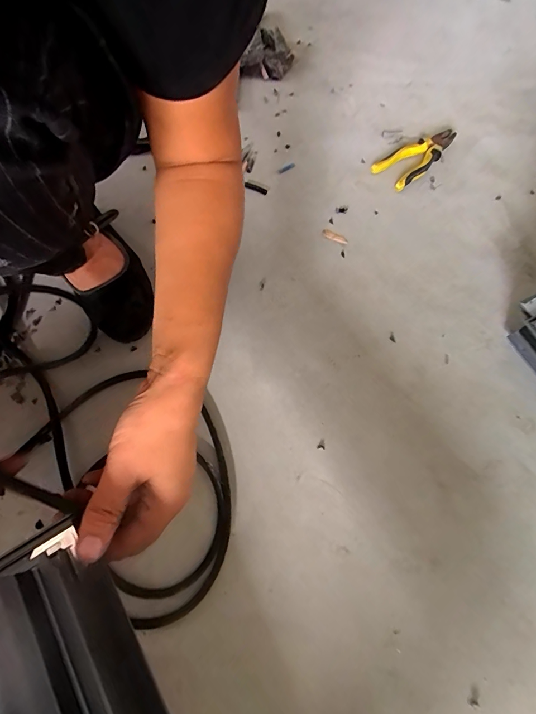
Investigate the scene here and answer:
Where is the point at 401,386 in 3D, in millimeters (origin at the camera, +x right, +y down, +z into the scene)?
(175, 39, 472)

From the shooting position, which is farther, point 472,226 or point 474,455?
point 472,226

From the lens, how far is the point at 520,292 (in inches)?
21.37

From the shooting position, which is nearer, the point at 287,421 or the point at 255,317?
the point at 287,421

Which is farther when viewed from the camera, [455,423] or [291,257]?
[291,257]

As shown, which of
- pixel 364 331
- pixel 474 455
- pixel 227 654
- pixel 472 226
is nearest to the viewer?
pixel 227 654

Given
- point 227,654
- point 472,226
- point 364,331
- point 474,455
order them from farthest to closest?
point 472,226 → point 364,331 → point 474,455 → point 227,654

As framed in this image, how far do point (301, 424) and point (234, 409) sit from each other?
0.09 m

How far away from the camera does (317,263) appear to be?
559 mm

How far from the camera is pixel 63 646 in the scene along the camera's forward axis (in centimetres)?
19.4

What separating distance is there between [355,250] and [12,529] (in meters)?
0.57

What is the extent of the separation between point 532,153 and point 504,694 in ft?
2.66

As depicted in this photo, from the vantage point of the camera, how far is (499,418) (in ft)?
1.53

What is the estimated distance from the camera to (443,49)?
81.9cm

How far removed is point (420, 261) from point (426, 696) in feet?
1.74

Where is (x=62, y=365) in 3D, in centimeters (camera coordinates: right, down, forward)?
(-26.5, 1.0, 46.4)

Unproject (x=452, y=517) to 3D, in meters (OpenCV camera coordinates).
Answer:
(0.213, 0.185, 0.416)

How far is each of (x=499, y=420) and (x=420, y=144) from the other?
496mm

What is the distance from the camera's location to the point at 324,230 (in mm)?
581

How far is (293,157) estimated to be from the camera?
648 millimetres

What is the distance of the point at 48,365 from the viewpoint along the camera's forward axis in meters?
0.46

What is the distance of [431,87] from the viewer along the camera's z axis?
0.76 m

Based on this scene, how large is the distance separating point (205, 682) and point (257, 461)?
20.7cm
